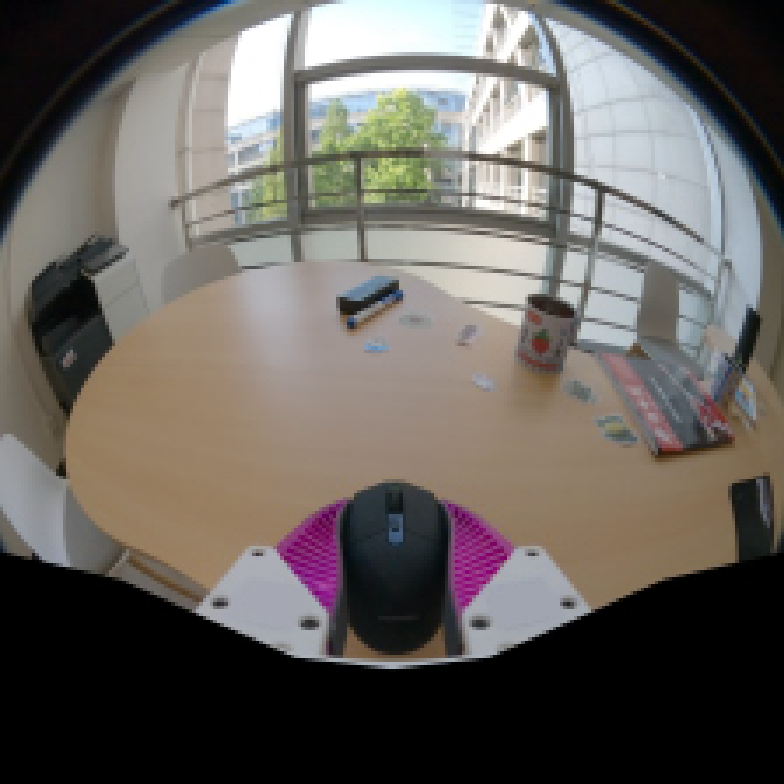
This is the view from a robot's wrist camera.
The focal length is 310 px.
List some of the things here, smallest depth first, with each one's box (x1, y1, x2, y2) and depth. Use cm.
- small sticker: [595, 416, 637, 444], 28.7 cm
- strawberry mug: [518, 294, 581, 374], 32.6 cm
- small sticker: [564, 378, 598, 406], 33.6 cm
- small sticker: [458, 326, 480, 346], 44.0 cm
- small sticker: [399, 312, 434, 329], 48.6 cm
- white chair: [161, 245, 242, 304], 100.5 cm

